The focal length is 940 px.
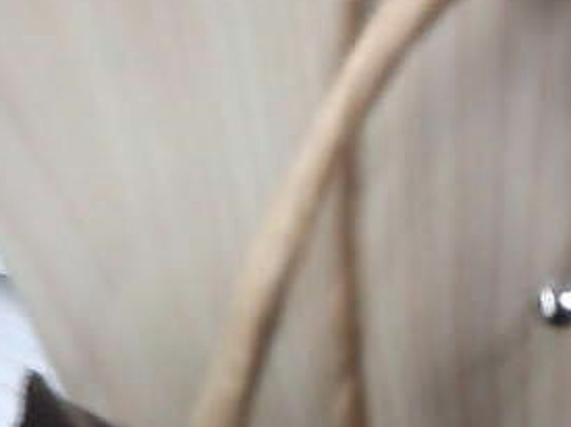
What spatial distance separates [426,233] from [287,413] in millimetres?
42

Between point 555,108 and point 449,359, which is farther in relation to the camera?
point 449,359

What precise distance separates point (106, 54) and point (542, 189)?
0.158 ft

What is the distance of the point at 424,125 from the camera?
87 mm

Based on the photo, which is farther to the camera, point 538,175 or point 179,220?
point 179,220

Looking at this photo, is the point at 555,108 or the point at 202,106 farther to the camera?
the point at 202,106

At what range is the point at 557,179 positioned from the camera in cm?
8.2

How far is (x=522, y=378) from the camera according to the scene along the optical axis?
0.100 meters

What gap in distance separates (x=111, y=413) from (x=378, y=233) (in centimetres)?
7.4

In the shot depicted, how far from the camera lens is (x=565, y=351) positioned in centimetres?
9.4

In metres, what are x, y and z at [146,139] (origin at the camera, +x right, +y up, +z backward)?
(-0.016, 0.008, -0.108)

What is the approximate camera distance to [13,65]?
0.367 ft

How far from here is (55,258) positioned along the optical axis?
13.3cm

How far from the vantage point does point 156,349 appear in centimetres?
13.5

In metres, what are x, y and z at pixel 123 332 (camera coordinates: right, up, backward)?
(-0.023, -0.017, -0.136)

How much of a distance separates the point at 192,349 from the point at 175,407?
0.63 inches

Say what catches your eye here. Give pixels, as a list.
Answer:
- stiff cord handle [270,280]

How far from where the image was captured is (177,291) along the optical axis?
0.124 m
